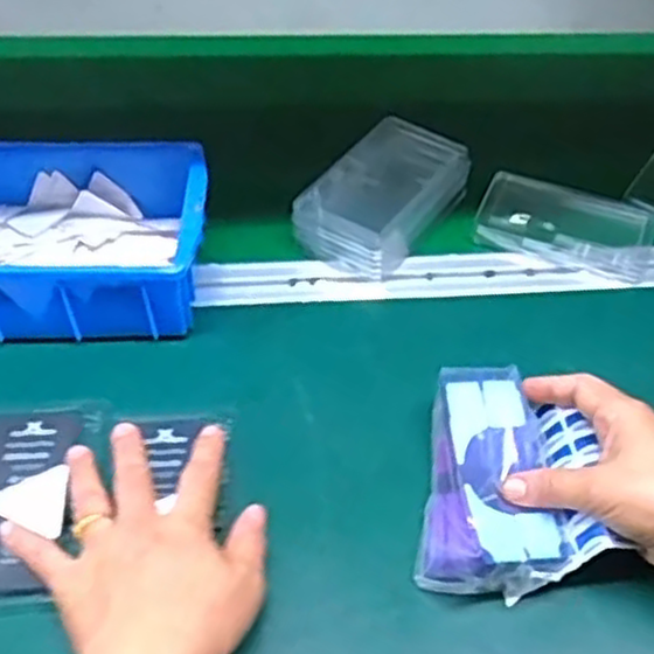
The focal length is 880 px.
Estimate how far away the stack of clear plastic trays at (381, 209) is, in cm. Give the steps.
Edges: (435, 133), (322, 262)
True size: about 12.6 cm
Size in pixels = sqrt((435 - 322)^2 + (262 - 133)^2) = 171 px
Distance from the camera = focal length * true size / size in pixels = 880 * 12.6 / 171 = 64.8 cm
